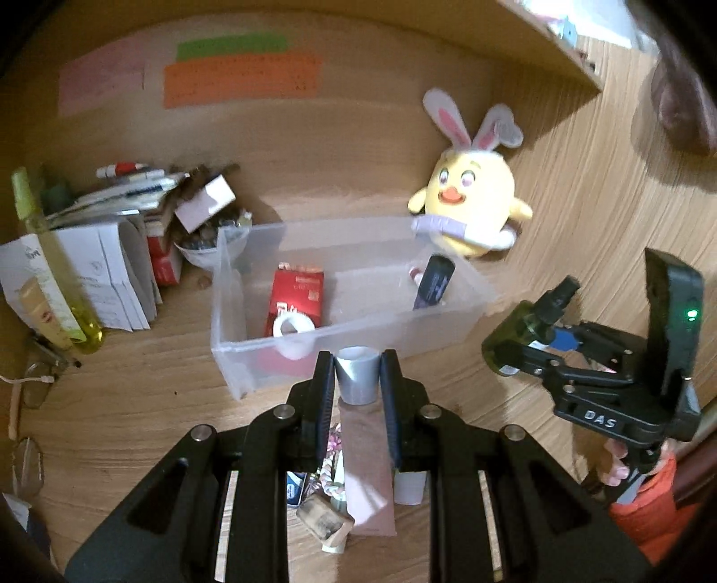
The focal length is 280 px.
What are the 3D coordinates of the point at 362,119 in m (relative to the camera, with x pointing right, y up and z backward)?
(0.007, 0.252, -0.351)

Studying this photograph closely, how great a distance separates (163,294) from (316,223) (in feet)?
0.712

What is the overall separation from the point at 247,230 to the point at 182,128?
0.591 feet

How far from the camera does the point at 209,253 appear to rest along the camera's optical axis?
0.931ft

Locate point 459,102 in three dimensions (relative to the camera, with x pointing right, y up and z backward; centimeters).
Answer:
(17.6, 32.4, -37.2)

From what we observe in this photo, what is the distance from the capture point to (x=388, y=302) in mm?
335

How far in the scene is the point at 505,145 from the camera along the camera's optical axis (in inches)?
15.23

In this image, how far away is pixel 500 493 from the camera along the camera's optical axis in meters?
0.049

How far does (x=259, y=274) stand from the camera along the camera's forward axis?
0.323 meters

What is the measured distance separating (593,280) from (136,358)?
23.28 inches

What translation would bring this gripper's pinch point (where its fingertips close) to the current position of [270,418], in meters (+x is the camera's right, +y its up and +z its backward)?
(-0.026, -0.004, 0.056)

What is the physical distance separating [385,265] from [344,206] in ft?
0.431

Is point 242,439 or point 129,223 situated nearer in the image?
point 242,439

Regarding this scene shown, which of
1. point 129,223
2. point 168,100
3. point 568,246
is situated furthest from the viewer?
point 568,246

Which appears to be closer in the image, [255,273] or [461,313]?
[461,313]

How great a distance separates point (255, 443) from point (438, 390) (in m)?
0.223

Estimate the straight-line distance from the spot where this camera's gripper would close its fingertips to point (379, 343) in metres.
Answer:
0.102

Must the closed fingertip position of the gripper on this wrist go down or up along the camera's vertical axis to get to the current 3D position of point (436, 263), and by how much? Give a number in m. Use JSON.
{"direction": "up", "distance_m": 0.059}

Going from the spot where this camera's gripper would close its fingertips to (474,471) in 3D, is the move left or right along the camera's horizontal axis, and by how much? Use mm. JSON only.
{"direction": "right", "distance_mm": 28}

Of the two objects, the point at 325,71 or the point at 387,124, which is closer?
the point at 325,71

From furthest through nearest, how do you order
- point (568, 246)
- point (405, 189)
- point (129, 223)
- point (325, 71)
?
point (405, 189) → point (568, 246) → point (325, 71) → point (129, 223)

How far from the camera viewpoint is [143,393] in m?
0.190

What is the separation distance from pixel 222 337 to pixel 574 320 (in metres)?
0.464

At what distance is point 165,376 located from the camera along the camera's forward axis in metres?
0.210

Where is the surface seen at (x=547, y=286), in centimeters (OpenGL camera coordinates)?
(31.3, 0.5, -37.5)

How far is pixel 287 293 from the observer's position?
0.940 ft

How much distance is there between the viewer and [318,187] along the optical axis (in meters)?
0.401
